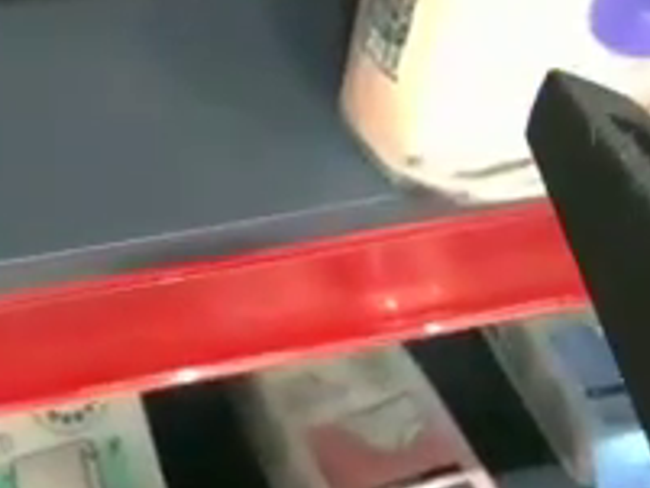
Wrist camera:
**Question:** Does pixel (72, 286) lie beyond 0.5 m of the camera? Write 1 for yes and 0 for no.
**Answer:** 0

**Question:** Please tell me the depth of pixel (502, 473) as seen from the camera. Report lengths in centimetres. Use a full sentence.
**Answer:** The depth of pixel (502, 473) is 78.1 cm.

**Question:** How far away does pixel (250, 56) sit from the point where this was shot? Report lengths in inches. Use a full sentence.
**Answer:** The estimated depth of pixel (250, 56) from the camera is 15.8 in.

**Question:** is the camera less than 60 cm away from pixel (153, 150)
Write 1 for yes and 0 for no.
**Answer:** 1

